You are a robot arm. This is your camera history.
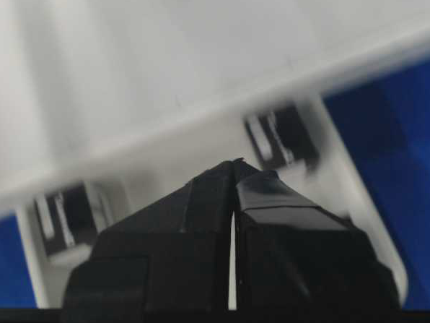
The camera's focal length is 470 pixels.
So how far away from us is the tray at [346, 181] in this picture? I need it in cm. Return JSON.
{"value_cm": 39.2}

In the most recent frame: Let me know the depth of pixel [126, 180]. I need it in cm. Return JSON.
{"value_cm": 44.4}

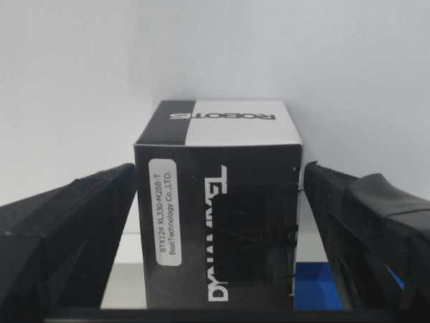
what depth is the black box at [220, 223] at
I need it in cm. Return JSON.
{"value_cm": 14.0}

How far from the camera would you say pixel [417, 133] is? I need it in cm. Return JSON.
{"value_cm": 18.3}

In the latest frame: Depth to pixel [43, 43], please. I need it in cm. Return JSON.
{"value_cm": 17.5}

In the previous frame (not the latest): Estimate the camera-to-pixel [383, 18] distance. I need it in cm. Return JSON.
{"value_cm": 37.8}

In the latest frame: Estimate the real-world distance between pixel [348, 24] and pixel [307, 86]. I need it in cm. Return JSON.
{"value_cm": 2.6}

